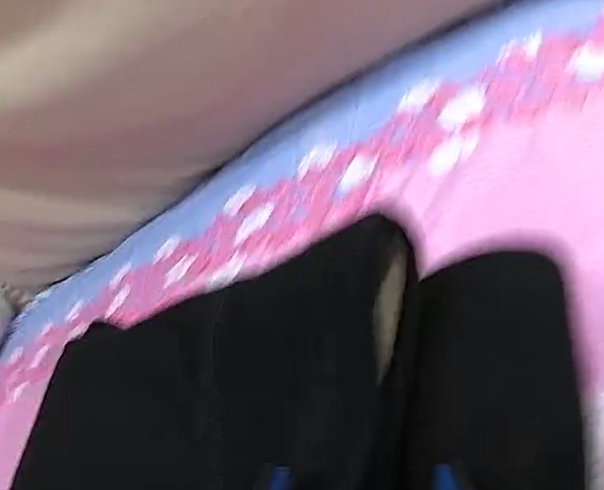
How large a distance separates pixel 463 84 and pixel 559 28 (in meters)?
0.09

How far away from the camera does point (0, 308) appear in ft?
2.56

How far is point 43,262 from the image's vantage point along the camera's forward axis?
686 mm

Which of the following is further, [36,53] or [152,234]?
[152,234]

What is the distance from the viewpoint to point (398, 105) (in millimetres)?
403

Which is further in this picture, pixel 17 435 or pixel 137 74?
pixel 17 435

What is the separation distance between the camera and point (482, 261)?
186 mm

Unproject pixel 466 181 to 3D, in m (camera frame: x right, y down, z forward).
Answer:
(0.091, -0.038, 0.276)

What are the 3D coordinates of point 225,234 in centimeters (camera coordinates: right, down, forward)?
(-6.7, -1.0, 44.4)

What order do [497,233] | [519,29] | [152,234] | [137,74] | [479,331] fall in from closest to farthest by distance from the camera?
[479,331] → [497,233] → [519,29] → [137,74] → [152,234]

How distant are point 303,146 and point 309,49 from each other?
0.09 m

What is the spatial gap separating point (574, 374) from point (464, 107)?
0.798 ft

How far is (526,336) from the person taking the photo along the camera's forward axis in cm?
15.4

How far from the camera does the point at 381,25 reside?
0.40 m

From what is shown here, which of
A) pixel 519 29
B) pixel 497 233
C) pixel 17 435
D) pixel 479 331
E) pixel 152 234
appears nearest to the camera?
pixel 479 331

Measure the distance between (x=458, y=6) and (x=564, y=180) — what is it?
23.9cm

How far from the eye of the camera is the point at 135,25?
1.214 ft

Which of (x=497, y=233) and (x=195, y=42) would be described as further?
(x=195, y=42)

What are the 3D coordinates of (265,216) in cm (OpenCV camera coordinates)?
(-3.0, -2.4, 41.7)

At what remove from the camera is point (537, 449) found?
124 mm

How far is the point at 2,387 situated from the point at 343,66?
63.5 centimetres

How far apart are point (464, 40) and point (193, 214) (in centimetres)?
32.0

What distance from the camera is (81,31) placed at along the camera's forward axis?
37.2 cm
